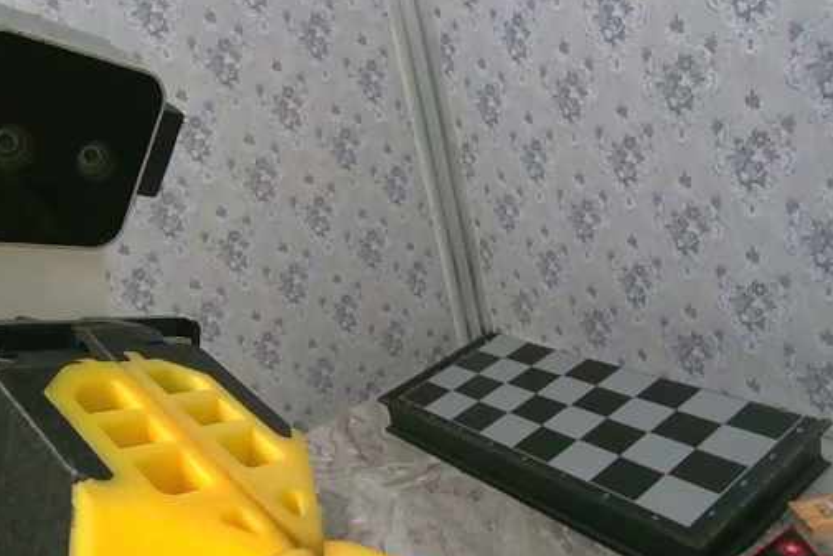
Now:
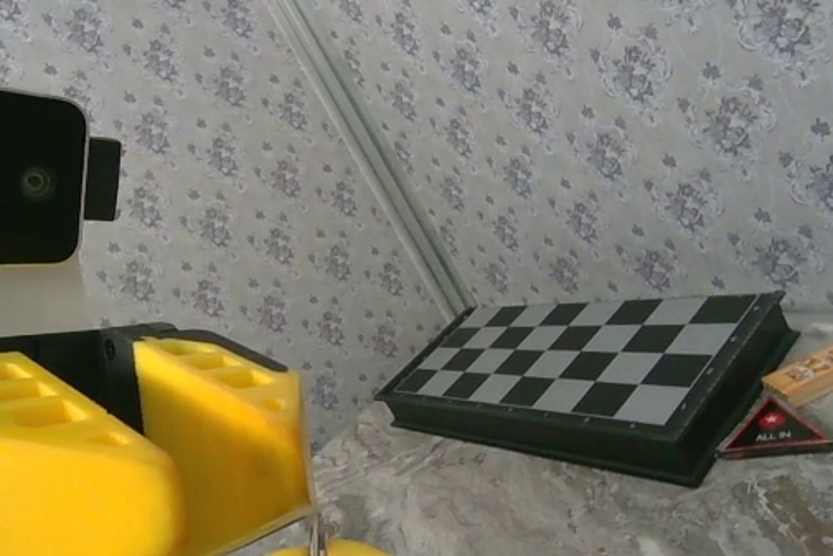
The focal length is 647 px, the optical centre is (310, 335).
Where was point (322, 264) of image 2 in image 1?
[355, 246]
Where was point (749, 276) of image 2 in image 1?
[789, 389]
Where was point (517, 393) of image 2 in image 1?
[533, 442]
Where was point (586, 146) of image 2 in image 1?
[670, 212]
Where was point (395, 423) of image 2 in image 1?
[390, 428]
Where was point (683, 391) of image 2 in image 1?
[713, 497]
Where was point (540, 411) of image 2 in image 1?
[556, 470]
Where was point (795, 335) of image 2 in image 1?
[825, 466]
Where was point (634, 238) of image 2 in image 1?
[684, 316]
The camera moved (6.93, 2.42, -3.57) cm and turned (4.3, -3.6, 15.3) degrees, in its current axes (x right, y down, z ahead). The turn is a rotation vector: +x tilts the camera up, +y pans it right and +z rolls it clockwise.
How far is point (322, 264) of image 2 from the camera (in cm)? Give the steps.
Same point in image 1: (355, 246)
Lens distortion: small
With the camera's turn undone = (355, 246) rotated by (-4.3, 3.6, -15.3) degrees = (376, 280)
Shift in x = 376 - 322 = 54 px
Pixels from centre = 376 - 310 = 66 px
Depth = (focal length * move right - pixels from centre * move ahead) / shift = (647 * 6.93 - 66 * (-3.57)) / 54 = (4483.71 - (-235.62)) / 54 = 4719.33 / 54 = 87.4 cm
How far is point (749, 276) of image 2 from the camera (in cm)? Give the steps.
Same point in image 1: (789, 389)
Lens distortion: small
With the camera's turn undone = (789, 389) rotated by (-4.3, 3.6, -15.3) degrees = (859, 300)
Shift in x = 859 - 749 = 110 px
Pixels from centre = 859 - 310 = 549 px
Depth = (focal length * move right - pixels from centre * move ahead) / shift = (647 * 6.93 - 549 * (-3.57)) / 110 = (4483.71 - (-1959.93)) / 110 = 6443.64 / 110 = 58.6 cm
